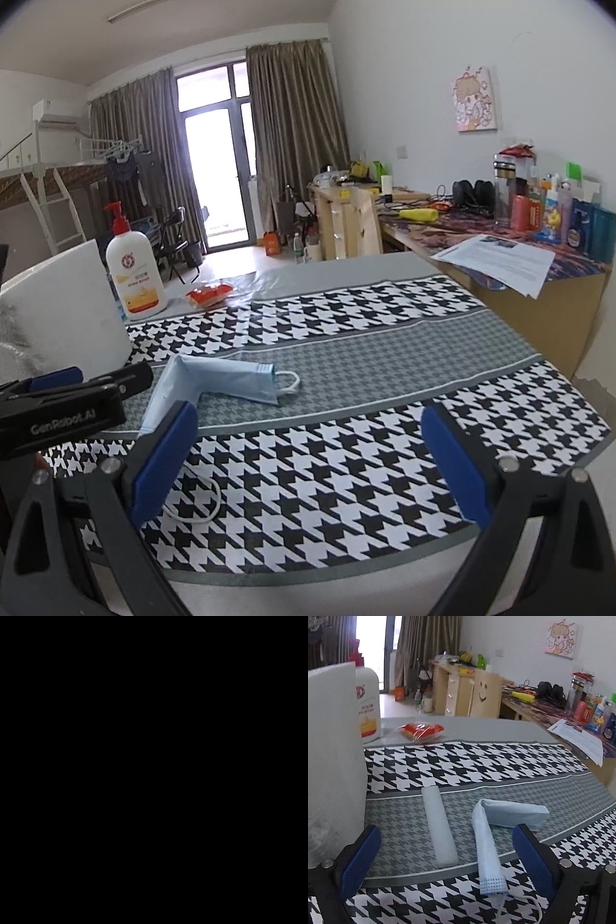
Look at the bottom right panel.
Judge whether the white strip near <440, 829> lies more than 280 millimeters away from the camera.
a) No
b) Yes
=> a)
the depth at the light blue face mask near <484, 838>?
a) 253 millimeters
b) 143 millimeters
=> b)
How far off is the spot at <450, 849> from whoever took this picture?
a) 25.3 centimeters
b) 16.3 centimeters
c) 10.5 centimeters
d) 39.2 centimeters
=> b)
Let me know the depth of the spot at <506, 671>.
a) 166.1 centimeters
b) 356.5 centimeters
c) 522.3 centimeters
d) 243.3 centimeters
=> a)
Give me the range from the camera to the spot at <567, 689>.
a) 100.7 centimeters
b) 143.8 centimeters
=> a)
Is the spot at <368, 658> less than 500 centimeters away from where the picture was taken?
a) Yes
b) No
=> a)
